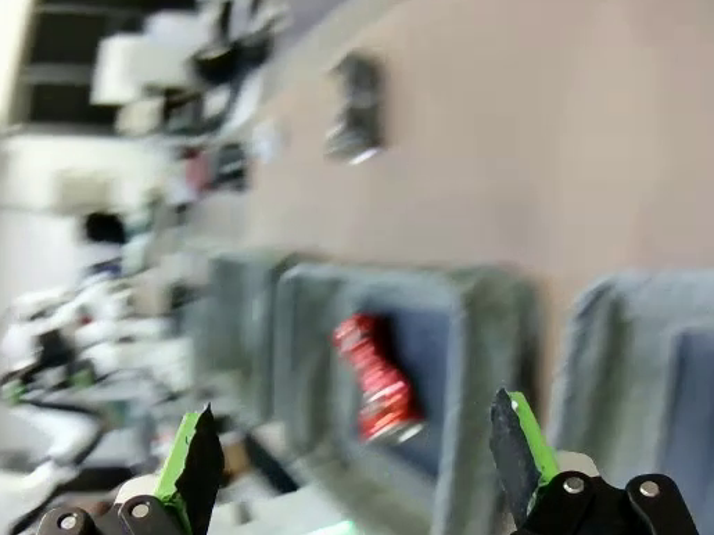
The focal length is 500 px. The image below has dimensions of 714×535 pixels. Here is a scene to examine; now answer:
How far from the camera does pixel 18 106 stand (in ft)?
14.475

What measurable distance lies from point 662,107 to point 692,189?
0.181 feet

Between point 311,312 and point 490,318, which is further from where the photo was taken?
point 311,312

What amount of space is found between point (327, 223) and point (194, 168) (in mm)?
4118

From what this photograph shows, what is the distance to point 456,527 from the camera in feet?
1.057

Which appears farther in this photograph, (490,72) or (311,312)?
(311,312)

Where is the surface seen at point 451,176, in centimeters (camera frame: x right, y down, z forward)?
(8.5, -8.2, 44.5)

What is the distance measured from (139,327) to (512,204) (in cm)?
213.9

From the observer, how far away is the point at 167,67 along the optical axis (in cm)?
462.9

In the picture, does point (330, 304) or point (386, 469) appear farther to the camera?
point (330, 304)

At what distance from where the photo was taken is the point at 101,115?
4.855 m

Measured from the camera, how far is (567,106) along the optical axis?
328 millimetres

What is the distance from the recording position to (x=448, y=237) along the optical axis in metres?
0.446

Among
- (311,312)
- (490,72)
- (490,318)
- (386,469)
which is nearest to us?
(490,318)

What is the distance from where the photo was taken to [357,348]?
475 mm

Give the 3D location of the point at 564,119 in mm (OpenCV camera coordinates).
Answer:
(148, -105, 331)

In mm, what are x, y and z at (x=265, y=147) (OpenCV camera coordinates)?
(-163, -217, 886)

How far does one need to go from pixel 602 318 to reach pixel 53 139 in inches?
223.13

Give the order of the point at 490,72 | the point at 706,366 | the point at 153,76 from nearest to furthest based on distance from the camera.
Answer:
1. the point at 706,366
2. the point at 490,72
3. the point at 153,76

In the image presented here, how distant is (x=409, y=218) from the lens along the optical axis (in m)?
0.498

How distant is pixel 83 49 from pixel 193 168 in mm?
2216

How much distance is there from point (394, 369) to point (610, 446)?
25.5 cm

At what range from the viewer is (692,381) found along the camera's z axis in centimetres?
23.4
